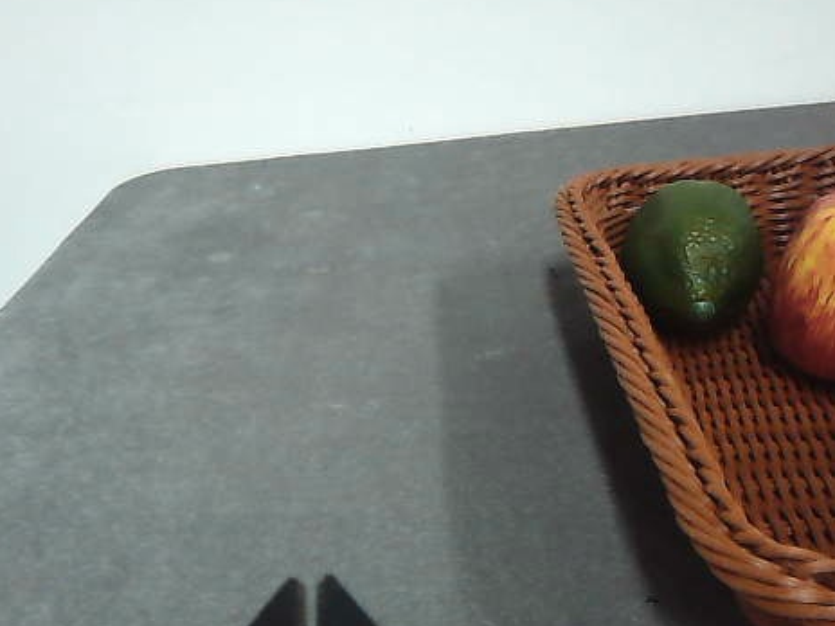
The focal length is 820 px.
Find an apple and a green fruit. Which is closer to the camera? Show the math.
Apple: at (825, 274), depth: about 29.3 cm
Green fruit: at (691, 250), depth: about 33.8 cm
Depths: 29.3 < 33.8
Closer: apple
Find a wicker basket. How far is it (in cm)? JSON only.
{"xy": [760, 448], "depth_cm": 29.7}
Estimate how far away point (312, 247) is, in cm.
53.6
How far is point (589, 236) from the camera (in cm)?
35.1
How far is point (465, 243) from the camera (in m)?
0.51
